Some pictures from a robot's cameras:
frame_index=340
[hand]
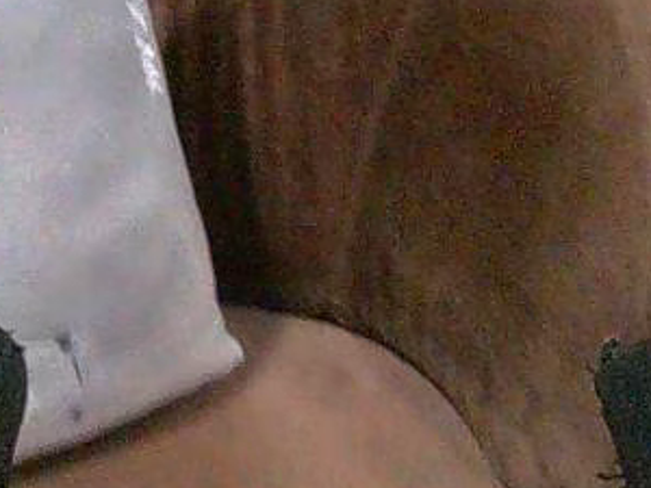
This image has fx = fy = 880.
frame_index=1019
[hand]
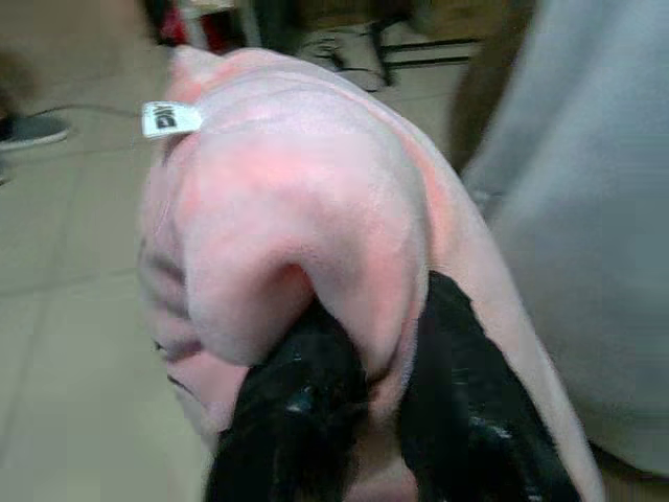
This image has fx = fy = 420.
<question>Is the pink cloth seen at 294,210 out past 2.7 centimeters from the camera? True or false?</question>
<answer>True.</answer>
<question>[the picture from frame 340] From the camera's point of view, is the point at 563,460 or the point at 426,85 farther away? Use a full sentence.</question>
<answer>Of the pair the point at 426,85 and the point at 563,460, the one farther out is the point at 426,85.</answer>
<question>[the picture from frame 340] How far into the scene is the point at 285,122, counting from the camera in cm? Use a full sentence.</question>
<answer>The estimated depth of the point at 285,122 from the camera is 69 centimeters.</answer>
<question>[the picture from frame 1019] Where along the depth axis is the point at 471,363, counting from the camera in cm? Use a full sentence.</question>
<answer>The point at 471,363 lies at roughly 6 centimeters from the camera.</answer>
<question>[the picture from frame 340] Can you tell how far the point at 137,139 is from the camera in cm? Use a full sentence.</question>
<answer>The point at 137,139 has a depth from the camera of 53 centimeters.</answer>
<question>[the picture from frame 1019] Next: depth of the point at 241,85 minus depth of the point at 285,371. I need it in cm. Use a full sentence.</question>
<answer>Measured from the camera, the point at 241,85 sits behind the point at 285,371 by 6 centimeters.</answer>
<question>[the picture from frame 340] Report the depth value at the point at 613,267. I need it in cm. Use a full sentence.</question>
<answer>In camera coordinates, the point at 613,267 has a depth of 48 centimeters.</answer>
